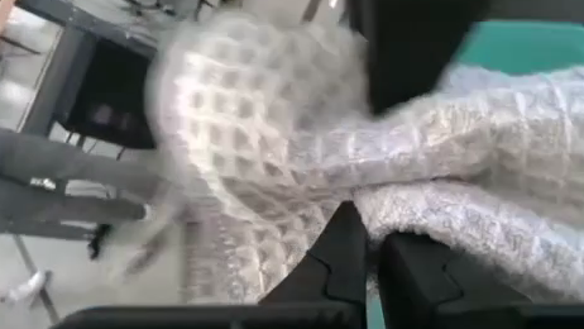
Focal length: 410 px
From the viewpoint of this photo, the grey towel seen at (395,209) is 0.08 m away.
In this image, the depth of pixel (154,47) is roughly 2.42 m.
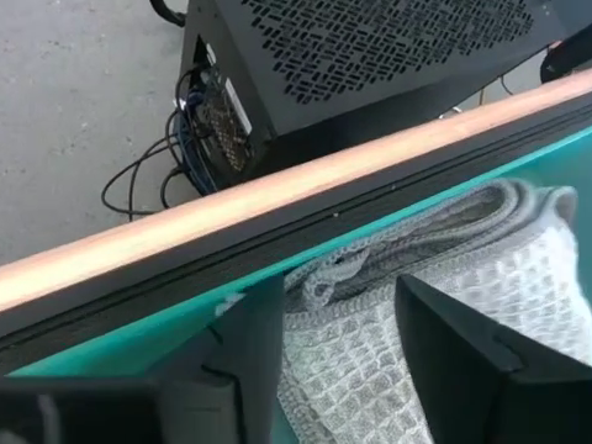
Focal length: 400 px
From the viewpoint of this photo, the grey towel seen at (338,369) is 0.14 m away.
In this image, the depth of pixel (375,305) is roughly 0.14 m.
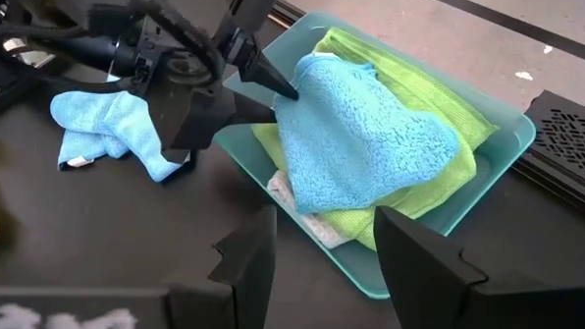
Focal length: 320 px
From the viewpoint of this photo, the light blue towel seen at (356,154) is 0.25 m away.
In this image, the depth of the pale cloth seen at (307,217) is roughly 0.28 m.
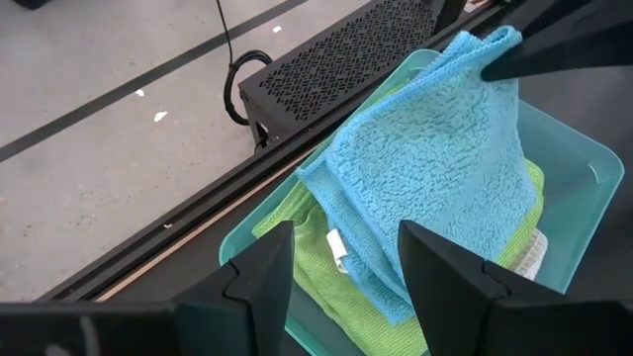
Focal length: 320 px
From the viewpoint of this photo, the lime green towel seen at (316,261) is 0.23 m away.
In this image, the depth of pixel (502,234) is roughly 0.22 m.
